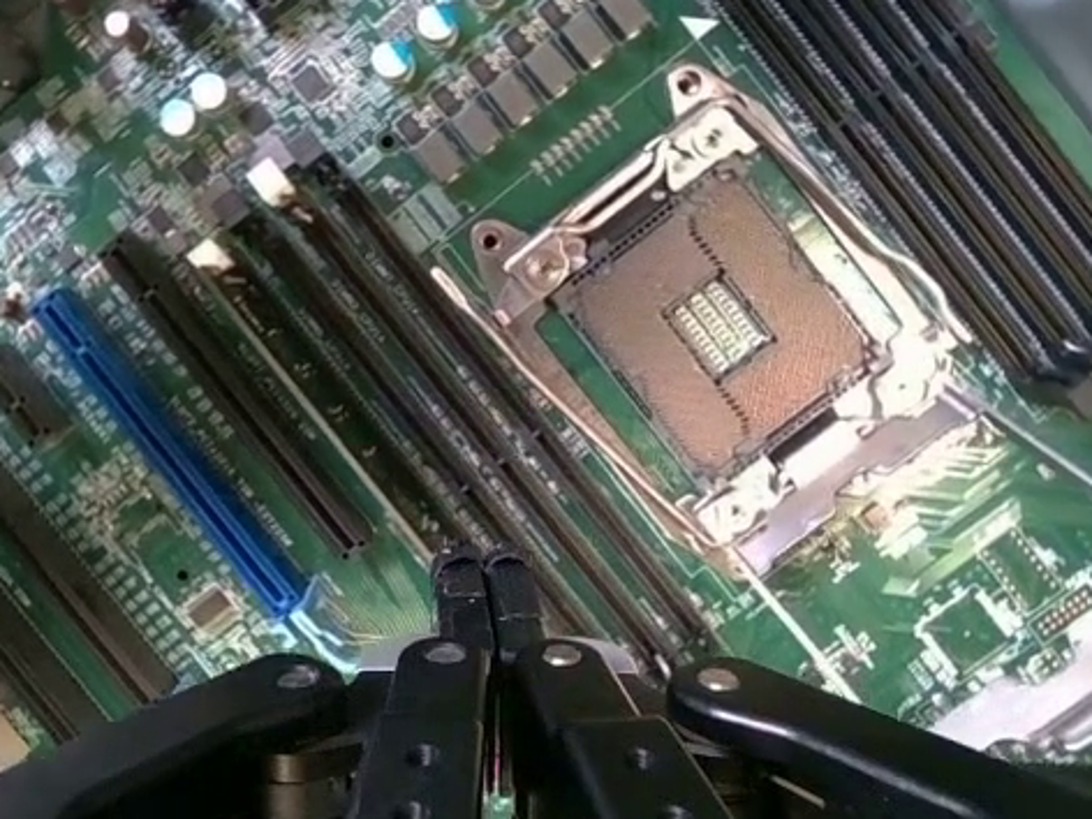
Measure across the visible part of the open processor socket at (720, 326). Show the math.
Real size: about 8.4 cm
Edge pixels: (606, 179), (843, 484)
Apparent size = sqrt((843 - 606)^2 + (484 - 179)^2) = 386 px
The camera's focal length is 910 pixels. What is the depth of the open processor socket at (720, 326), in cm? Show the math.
Distance from the camera = focal length * real size / apparent size = 910 * 8.4 / 386 = 19.8 cm
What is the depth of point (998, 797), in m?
0.079
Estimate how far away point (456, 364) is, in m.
0.209
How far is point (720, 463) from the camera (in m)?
0.206
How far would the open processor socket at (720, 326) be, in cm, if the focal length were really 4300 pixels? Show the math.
Distance from the camera = focal length * real size / apparent size = 4300 * 8.4 / 386 = 93.6 cm
